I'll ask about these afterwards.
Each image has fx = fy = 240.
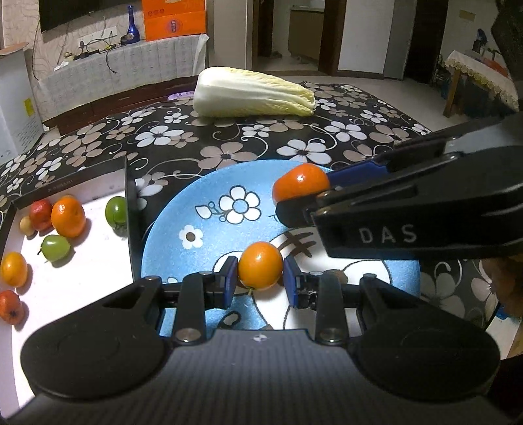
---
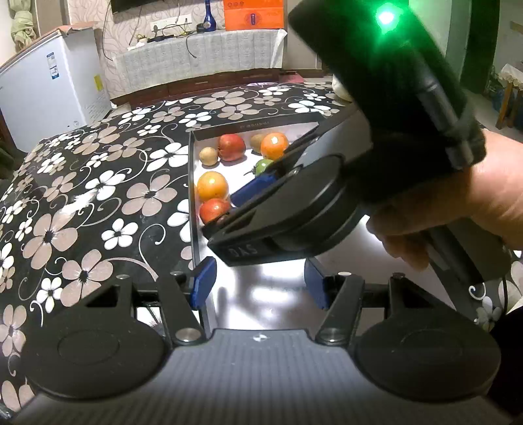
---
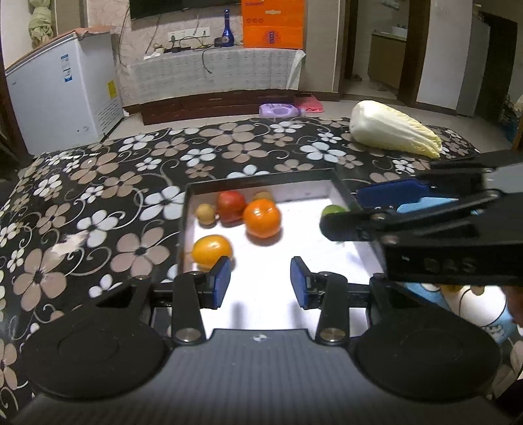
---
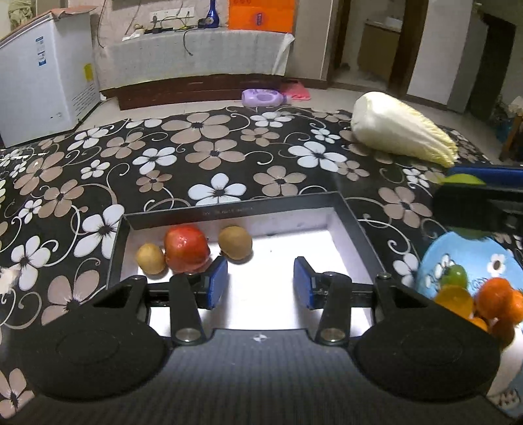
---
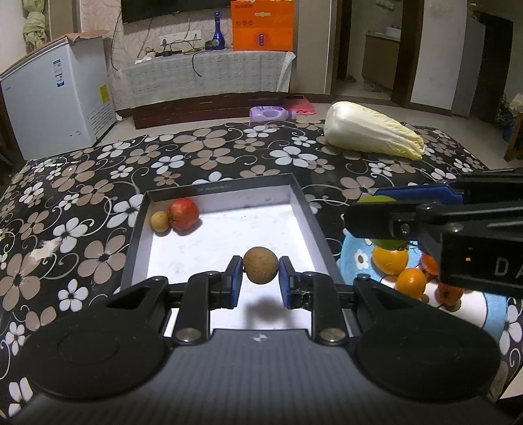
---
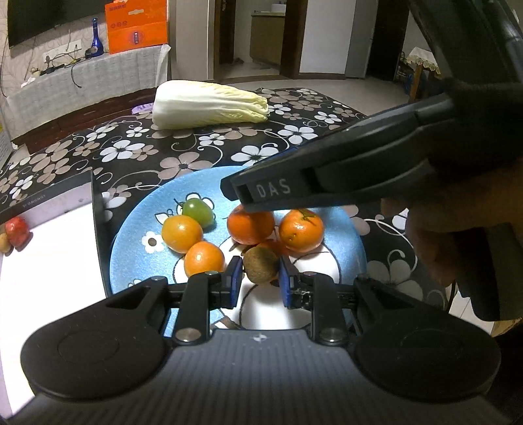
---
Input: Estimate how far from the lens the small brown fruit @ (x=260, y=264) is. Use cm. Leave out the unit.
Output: 14.6
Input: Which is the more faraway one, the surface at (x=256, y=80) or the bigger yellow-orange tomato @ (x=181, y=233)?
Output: surface at (x=256, y=80)
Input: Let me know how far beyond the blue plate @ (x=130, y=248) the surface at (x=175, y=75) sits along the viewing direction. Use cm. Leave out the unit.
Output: 160.4
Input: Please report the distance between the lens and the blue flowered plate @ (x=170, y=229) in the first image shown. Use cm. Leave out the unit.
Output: 18.2
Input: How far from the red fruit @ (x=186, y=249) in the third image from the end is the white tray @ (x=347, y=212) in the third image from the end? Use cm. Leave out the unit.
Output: 12.1
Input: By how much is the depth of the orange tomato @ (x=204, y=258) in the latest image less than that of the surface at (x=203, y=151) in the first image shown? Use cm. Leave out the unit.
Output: 13.8
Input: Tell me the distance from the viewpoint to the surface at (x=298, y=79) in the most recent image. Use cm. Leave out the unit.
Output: 249.5
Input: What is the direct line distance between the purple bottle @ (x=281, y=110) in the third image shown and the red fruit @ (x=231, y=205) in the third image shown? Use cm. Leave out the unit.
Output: 146.4
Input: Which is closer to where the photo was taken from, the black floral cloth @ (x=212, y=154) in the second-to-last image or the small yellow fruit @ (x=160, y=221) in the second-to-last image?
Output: small yellow fruit
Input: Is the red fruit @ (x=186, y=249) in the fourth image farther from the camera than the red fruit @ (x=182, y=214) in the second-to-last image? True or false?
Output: false
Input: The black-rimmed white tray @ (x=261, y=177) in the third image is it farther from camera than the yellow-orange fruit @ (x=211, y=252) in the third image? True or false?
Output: true
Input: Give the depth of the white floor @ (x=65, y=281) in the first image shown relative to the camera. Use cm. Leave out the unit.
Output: 16.0
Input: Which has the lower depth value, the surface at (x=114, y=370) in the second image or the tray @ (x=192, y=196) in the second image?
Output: surface at (x=114, y=370) in the second image
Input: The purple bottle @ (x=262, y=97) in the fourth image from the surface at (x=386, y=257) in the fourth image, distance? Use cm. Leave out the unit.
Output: 143.1
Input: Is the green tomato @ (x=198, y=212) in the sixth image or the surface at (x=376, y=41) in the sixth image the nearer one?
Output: green tomato @ (x=198, y=212) in the sixth image
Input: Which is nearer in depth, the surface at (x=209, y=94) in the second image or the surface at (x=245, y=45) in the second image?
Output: surface at (x=209, y=94) in the second image
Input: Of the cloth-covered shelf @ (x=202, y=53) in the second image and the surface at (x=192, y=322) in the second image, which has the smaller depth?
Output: surface at (x=192, y=322) in the second image
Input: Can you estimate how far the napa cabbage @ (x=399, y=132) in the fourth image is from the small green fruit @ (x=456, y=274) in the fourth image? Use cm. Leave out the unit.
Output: 21.1
